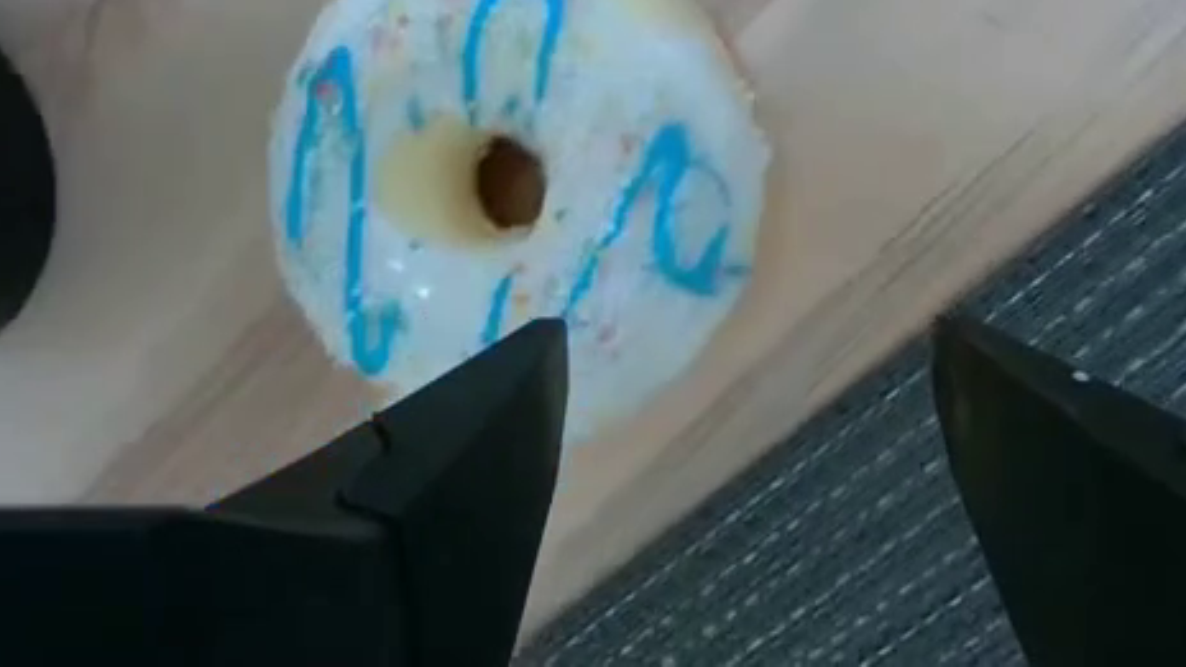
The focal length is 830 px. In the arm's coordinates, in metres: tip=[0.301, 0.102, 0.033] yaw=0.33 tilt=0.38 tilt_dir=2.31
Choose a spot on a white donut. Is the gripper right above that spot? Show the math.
White donut: pixel (507, 42)
Going straight down, the gripper lands at: (773, 323)
Offset right in the image ≈ -0.037 m
Offset up in the image ≈ 0.046 m
Image right, in the arm's axes = (cos(yaw), sin(yaw)) = (cos(0.33), sin(0.33)) = (0.946, 0.324)
Image up, in the arm's axes = (-sin(yaw), cos(yaw)) = (-0.324, 0.946)
Move = offset right × image right + offset up × image up = -0.037 × (0.946, 0.324) + 0.046 × (-0.324, 0.946) = (-0.050, 0.032) m
Target = tip + move = (0.301, 0.102) + (-0.050, 0.032) = (0.251, 0.134) m
Distance to move = √((-0.050)² + 0.032²) = 0.059 m
Lined up (within 0.02 m)? 0.059 ≥ 0.02, so no
